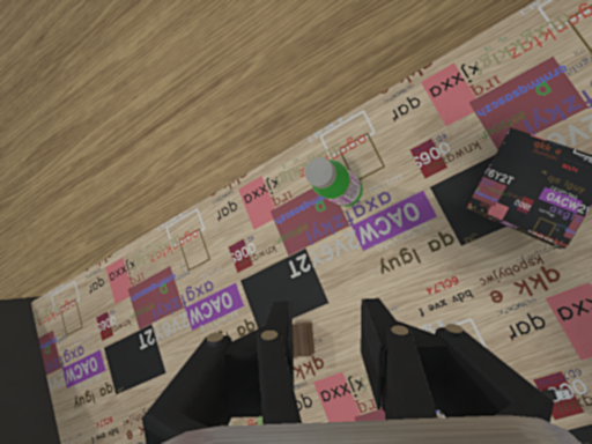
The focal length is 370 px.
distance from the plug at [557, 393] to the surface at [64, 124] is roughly 2.139 meters
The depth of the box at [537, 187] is 0.380 meters.
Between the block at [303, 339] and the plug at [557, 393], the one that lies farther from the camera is the block.
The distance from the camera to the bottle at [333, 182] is 0.393 meters.
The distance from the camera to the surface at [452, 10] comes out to 1.180 meters.
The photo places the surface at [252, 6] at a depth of 1.476 meters.
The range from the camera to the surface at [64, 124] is 1.842 meters.
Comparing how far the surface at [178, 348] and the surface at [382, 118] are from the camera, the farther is the surface at [178, 348].
